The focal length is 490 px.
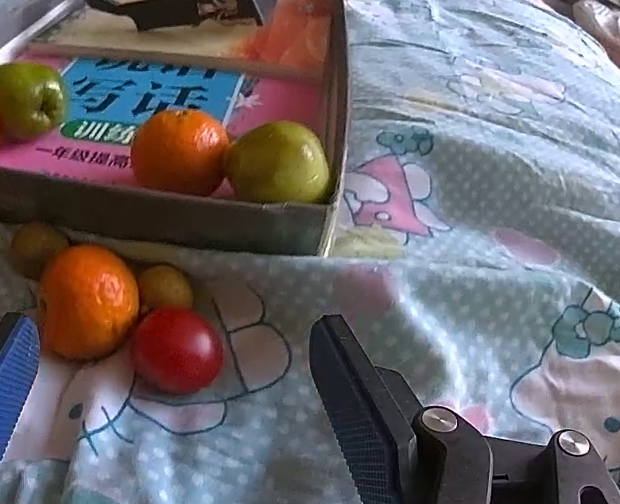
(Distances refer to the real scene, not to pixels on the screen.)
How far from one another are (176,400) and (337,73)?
0.668ft

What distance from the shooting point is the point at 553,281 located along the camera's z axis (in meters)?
0.178

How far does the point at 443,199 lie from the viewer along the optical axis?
0.801ft

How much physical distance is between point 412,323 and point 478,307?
0.100 feet

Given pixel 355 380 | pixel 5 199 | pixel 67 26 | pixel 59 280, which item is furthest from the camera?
pixel 67 26

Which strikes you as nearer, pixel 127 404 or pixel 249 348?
pixel 127 404

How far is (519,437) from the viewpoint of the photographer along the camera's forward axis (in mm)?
156

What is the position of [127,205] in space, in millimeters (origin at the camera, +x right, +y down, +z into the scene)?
(-64, -16, 163)

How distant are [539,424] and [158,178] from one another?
174 millimetres

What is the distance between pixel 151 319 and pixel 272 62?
18.9cm

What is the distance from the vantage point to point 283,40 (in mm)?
306

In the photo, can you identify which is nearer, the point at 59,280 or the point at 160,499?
the point at 160,499

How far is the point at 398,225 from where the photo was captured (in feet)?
0.727

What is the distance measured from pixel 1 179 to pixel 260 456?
139mm

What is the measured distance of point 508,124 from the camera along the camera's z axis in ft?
0.921

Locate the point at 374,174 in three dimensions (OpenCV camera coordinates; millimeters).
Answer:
(32, -37, 237)

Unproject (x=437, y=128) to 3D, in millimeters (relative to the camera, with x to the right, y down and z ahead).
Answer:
(72, -64, 256)

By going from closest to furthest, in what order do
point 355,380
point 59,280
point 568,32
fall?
point 355,380 < point 59,280 < point 568,32

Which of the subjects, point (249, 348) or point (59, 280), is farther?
point (249, 348)

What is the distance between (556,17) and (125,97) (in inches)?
21.15

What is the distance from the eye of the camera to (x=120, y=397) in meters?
0.149

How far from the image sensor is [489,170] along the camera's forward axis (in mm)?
243

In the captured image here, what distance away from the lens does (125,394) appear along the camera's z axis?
5.93 inches
